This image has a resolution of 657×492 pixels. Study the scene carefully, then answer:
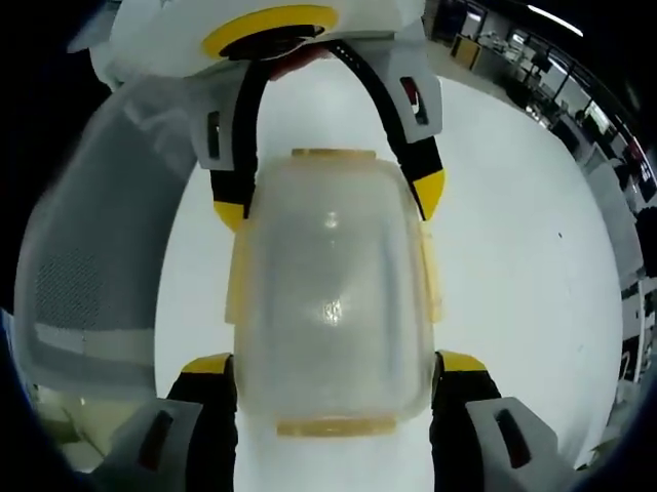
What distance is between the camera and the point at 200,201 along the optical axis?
0.710 ft

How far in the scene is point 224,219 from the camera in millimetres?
137

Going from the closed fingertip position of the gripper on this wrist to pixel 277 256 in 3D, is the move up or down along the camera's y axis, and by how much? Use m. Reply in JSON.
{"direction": "up", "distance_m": 0.052}

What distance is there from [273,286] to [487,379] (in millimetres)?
144

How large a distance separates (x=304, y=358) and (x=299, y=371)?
10 mm

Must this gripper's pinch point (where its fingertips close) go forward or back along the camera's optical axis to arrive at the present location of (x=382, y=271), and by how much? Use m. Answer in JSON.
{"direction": "forward", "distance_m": 0.033}

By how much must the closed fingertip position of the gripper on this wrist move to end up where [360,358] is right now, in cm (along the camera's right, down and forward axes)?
(0.8, 1.8, 0.9)

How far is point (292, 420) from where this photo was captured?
11.1 centimetres

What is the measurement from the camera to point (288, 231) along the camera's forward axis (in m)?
0.168

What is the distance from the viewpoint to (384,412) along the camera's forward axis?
0.117m

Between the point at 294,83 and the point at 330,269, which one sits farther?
the point at 294,83

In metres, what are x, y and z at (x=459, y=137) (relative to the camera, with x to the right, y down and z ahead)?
(0.212, -0.192, 0.281)

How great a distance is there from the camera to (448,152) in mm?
262

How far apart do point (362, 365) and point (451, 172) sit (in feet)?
0.839

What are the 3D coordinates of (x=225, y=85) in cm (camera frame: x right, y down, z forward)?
(-4.8, -7.5, 6.7)

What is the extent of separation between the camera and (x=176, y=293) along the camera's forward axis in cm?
17.7

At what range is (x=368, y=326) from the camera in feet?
0.479

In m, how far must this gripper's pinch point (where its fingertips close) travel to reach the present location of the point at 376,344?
0.025

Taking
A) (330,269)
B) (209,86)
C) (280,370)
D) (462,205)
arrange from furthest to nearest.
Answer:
(462,205) > (330,269) > (280,370) > (209,86)

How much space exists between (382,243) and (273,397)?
0.141m

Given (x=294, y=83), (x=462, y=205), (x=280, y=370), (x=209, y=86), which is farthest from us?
(x=294, y=83)

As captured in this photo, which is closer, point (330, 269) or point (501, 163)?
point (330, 269)

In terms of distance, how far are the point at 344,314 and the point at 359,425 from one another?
83 millimetres

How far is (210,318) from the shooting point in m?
0.172

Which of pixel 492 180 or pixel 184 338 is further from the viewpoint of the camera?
pixel 492 180

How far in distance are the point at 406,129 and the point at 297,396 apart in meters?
0.172

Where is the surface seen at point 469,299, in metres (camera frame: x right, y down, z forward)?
(0.138, 0.048, 0.185)
